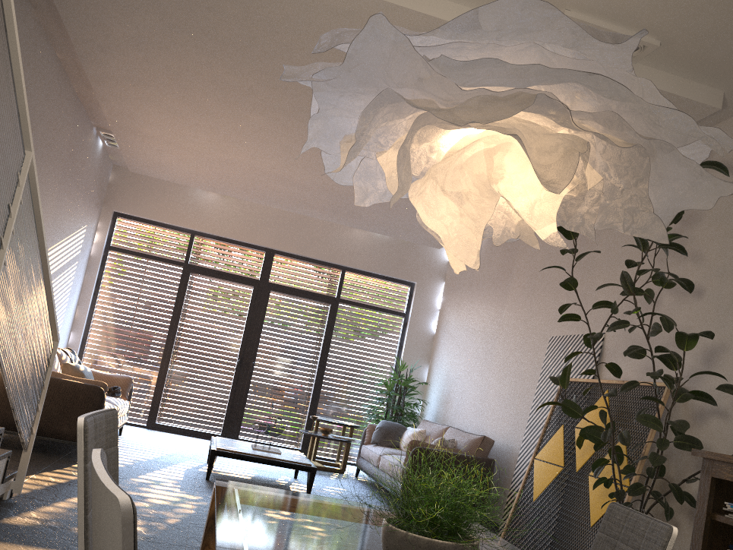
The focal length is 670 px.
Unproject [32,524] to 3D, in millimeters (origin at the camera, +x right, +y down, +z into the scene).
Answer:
(-1913, 1426, 3755)

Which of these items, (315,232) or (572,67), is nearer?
(572,67)

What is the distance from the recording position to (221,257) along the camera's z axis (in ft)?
32.6

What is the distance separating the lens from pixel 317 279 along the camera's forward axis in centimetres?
1022

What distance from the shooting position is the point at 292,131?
6.58 m

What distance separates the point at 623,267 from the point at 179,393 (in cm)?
642

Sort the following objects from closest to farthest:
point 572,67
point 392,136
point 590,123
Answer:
point 572,67, point 590,123, point 392,136

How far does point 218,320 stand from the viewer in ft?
32.2

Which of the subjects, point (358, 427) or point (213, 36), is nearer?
point (213, 36)

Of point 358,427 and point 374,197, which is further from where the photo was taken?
point 358,427

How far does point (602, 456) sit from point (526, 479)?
0.82 m

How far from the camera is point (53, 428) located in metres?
5.92

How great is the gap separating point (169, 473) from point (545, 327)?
3.97 meters

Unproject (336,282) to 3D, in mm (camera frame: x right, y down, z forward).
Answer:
(-464, 124, 10270)

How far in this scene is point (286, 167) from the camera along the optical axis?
7719 mm

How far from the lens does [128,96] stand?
6.54 meters

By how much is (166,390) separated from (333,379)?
2432mm

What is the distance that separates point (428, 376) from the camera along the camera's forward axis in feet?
33.3

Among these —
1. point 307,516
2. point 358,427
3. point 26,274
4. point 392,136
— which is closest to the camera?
point 392,136

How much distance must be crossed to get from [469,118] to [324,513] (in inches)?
53.6

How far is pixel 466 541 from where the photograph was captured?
148 centimetres

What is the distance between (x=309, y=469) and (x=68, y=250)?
4.09 meters

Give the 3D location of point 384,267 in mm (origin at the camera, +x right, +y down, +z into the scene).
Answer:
(277, -107, 10293)
